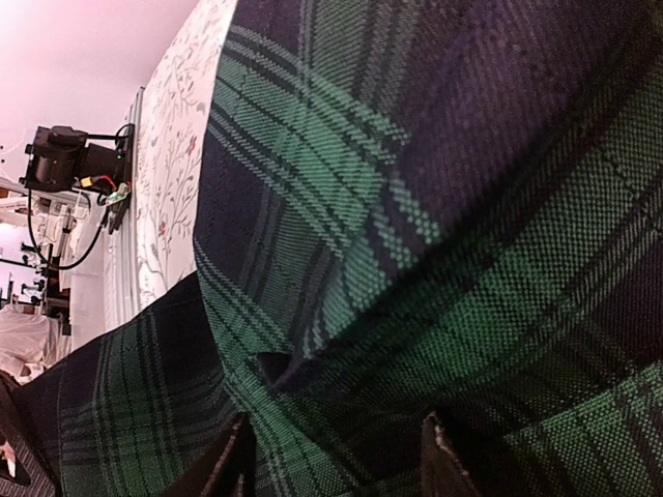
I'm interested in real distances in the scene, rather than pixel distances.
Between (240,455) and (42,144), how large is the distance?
45.9 cm

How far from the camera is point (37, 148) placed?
32.3 cm

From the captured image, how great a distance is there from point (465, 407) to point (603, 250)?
0.052 m

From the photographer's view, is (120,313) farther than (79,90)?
No

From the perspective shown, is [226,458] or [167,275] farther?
[167,275]

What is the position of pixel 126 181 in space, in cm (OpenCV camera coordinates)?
(-26.9, -8.5, 40.3)

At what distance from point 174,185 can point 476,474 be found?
0.980ft

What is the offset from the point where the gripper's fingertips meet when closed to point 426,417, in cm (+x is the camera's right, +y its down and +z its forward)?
(2.4, -0.6, -0.8)

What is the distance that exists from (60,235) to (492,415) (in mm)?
1502

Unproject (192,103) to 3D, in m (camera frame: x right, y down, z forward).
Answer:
(-0.138, -0.140, 0.307)

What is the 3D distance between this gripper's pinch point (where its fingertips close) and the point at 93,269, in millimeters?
569

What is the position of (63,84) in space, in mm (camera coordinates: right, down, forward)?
(-502, -303, 476)

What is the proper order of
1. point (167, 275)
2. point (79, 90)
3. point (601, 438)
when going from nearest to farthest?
1. point (601, 438)
2. point (167, 275)
3. point (79, 90)

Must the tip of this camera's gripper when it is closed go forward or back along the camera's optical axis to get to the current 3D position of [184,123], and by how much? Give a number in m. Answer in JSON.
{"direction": "forward", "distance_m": 0.211}

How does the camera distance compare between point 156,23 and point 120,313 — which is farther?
point 156,23

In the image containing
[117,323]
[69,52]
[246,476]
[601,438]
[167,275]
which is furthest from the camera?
[69,52]

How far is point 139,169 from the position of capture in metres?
0.396

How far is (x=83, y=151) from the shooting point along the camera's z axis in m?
0.388

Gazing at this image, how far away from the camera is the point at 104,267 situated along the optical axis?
0.436 meters

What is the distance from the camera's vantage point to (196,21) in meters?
0.405

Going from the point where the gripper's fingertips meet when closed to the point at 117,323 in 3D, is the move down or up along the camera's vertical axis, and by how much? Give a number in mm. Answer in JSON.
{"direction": "down", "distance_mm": 34}

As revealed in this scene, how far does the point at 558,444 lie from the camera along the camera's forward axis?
65 millimetres

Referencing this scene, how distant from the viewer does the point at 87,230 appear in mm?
622

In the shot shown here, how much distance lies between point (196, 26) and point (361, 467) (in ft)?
1.682

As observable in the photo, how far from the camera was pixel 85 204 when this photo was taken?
0.661 m

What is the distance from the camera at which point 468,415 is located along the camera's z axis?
0.266ft

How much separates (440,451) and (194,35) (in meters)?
0.500
